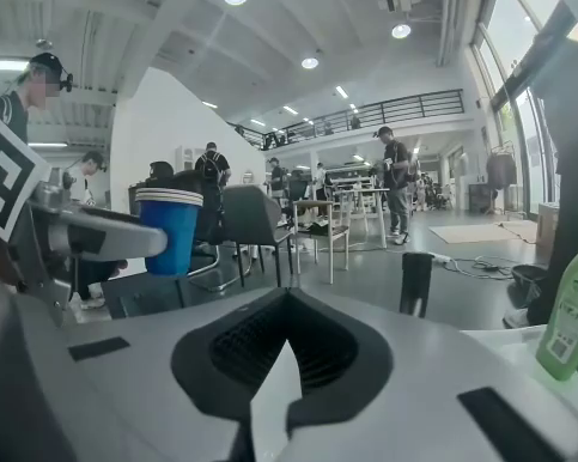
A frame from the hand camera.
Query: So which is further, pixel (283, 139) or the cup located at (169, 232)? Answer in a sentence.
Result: It's pixel (283, 139).
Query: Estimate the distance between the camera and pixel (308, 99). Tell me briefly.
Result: Looks like 19.3 feet.
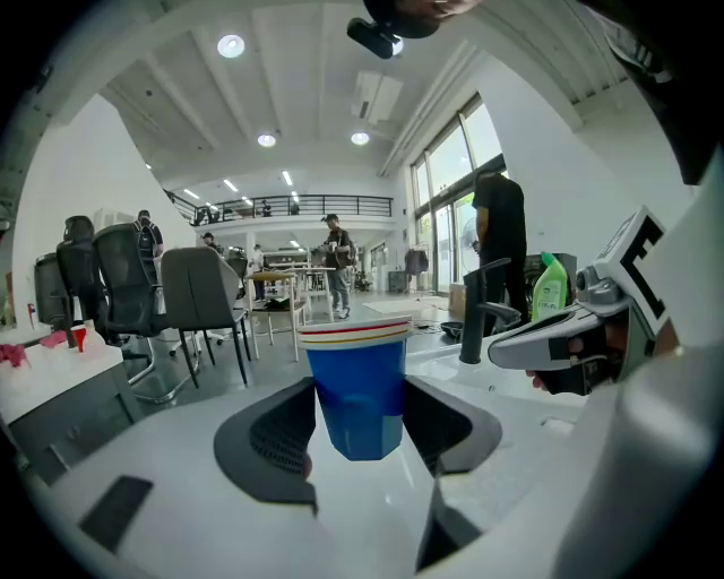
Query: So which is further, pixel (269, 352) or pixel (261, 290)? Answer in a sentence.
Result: It's pixel (261, 290).
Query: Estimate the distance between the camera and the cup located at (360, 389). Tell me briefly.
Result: Looks like 0.3 feet.
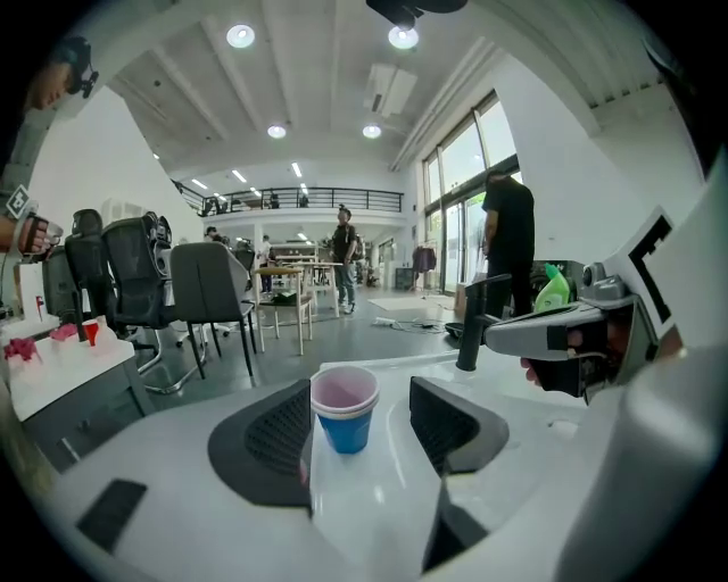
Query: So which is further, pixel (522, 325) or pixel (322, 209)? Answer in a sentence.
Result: It's pixel (322, 209).
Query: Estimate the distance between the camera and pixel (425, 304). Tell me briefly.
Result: Looks like 11.0 feet.
